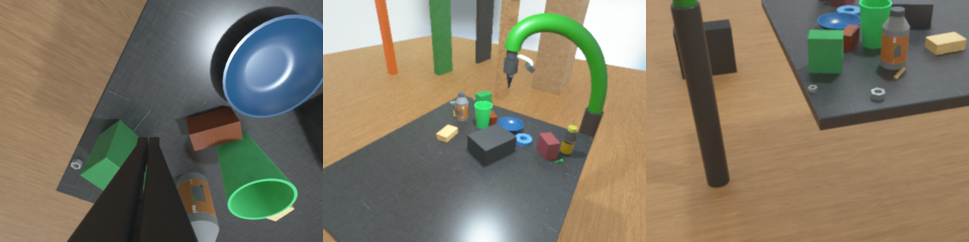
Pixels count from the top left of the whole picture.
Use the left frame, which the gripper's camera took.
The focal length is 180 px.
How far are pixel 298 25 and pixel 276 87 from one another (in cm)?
7.7

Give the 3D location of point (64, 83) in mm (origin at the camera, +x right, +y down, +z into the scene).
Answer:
(-521, -203, 988)

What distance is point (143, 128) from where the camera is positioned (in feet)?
0.947

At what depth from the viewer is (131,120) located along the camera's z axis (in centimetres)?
28.1

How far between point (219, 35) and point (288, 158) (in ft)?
0.812

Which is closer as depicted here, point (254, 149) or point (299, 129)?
point (254, 149)

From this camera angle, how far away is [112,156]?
0.724 ft

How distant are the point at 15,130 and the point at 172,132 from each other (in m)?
1.285

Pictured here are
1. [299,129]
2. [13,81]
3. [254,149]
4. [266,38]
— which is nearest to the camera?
[266,38]

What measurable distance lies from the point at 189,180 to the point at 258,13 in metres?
0.264

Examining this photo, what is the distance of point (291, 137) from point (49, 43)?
40.56 inches

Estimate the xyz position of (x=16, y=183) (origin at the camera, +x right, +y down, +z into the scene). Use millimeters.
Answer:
(-1141, 494, 1441)

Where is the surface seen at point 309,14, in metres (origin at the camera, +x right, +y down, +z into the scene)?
(0.164, -0.118, 0.203)

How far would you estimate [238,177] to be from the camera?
0.691ft

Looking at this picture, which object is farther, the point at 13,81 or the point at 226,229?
the point at 13,81

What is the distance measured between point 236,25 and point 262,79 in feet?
0.256

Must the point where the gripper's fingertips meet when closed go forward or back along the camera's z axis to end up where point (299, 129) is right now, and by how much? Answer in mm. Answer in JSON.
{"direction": "forward", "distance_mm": 166}

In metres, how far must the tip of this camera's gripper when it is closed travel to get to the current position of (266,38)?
0.193

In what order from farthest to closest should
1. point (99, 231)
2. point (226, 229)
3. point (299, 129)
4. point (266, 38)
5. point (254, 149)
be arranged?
point (226, 229) → point (299, 129) → point (254, 149) → point (266, 38) → point (99, 231)

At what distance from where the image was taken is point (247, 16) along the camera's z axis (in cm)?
20.5

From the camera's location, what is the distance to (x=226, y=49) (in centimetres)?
22.4

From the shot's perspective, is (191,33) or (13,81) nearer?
(191,33)

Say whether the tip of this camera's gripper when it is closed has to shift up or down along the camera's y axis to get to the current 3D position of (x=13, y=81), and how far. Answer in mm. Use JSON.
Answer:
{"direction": "up", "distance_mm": 224}

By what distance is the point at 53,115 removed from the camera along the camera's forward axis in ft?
3.598

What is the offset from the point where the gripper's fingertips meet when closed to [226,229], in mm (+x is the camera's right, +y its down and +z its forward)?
(168, 252, 328)

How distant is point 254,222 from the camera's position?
1.411ft

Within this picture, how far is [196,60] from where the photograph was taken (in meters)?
0.232
